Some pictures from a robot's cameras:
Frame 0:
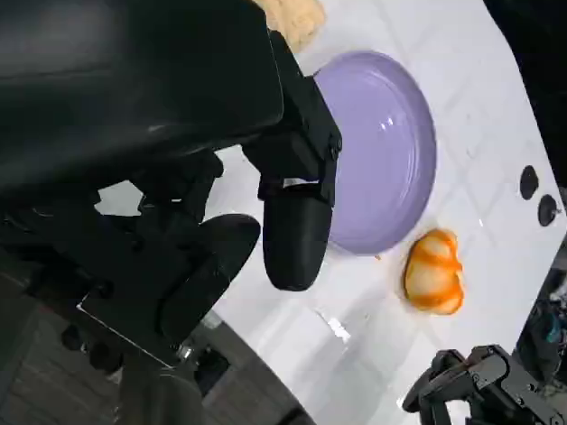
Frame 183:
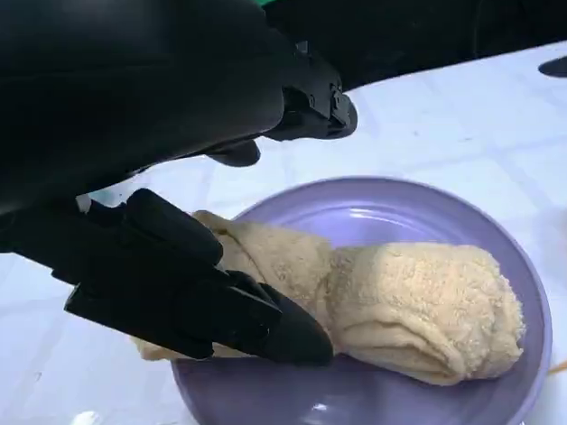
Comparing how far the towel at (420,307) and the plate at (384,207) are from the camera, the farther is the plate.
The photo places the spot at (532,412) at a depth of 14.9 centimetres.
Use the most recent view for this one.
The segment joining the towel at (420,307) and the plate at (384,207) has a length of 12.6 centimetres.
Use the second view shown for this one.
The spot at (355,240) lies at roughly 24.3 centimetres from the camera.
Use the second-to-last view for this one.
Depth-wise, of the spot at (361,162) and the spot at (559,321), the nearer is the spot at (361,162).
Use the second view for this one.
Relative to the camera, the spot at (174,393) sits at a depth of 19.5 centimetres.
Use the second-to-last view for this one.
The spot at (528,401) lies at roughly 22.7 centimetres from the camera.
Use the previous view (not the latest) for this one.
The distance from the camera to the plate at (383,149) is 37.9 centimetres.
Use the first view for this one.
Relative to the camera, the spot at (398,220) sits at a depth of 38.7 centimetres.
